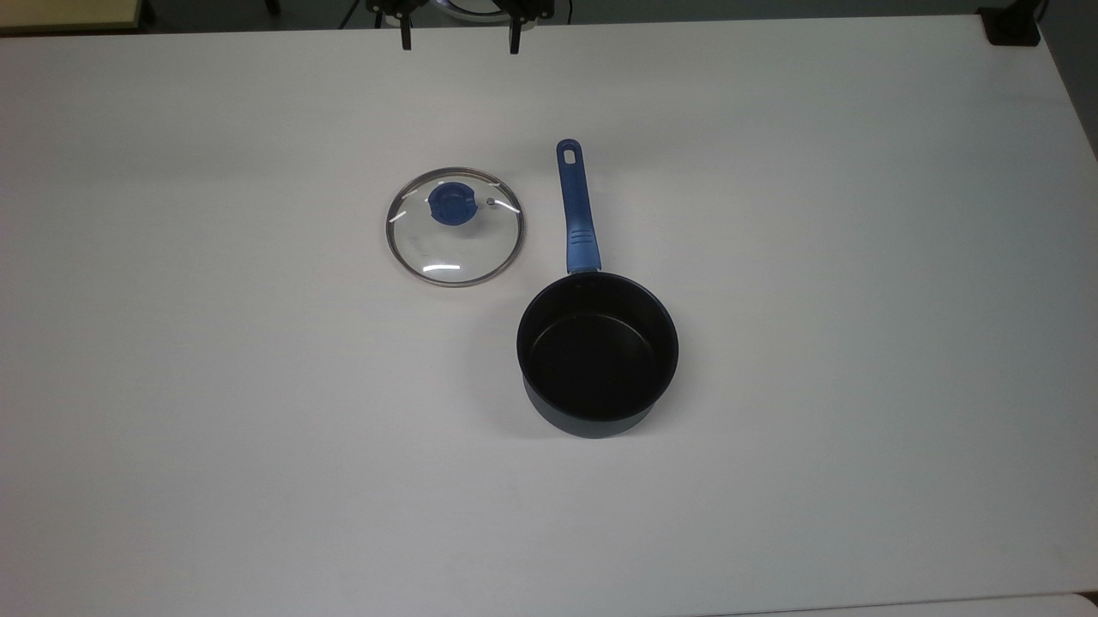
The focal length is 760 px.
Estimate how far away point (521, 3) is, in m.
0.633
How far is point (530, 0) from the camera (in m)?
0.633
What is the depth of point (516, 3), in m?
0.621
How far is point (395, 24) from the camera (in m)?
0.638
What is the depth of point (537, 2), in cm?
61.9
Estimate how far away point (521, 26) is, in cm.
64.7
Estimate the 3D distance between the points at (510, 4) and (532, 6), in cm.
2.5
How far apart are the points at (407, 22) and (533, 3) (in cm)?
10.5
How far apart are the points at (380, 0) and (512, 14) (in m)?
0.106
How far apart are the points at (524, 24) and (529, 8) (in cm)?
1.9
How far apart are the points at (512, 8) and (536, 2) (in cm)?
2.0
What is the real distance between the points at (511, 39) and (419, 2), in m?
0.088
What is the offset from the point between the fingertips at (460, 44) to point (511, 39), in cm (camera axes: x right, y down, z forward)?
4.6, 0.2, -1.5
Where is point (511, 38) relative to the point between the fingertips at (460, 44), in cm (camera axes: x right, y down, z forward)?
4.6, 0.1, -1.7
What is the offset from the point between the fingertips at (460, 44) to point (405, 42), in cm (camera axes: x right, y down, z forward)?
-4.4, 0.5, -2.0
